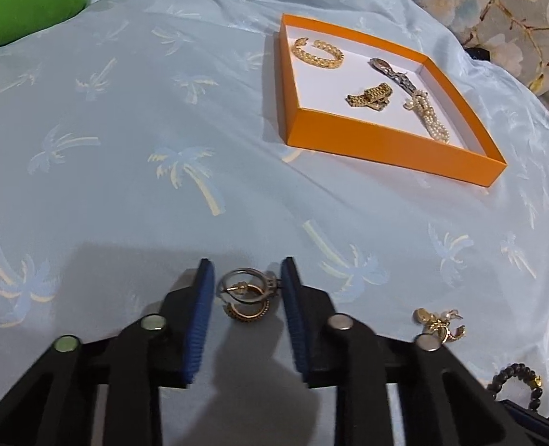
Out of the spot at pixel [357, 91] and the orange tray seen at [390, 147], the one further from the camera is the spot at pixel [357, 91].
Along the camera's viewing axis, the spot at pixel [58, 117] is six inches out.
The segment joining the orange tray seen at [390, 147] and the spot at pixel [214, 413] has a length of seven inches.
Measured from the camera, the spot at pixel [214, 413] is four inches away.
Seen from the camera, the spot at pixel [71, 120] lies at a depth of six inches.
